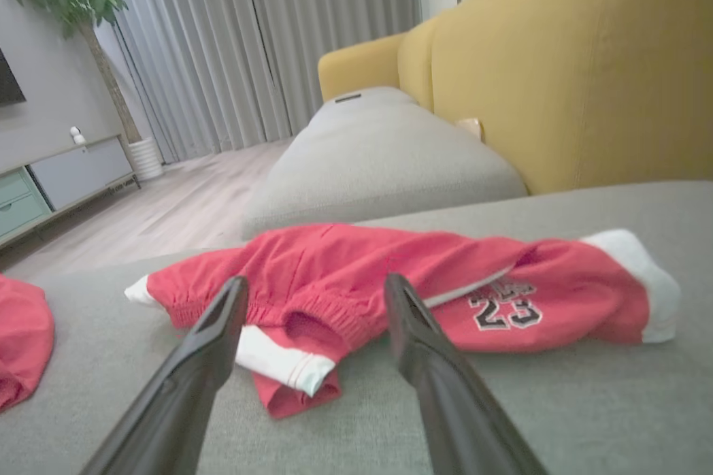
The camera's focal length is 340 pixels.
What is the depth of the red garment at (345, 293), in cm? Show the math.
True size: about 33.5 cm
Edge pixels: (150, 293), (678, 293)
Size in the image = 678 - 150 = 528 px
Distance from the camera = focal length * true size / size in the image = 340 * 33.5 / 528 = 21.6 cm
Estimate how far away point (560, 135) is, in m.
0.523
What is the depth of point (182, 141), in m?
3.881
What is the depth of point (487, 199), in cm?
59.3
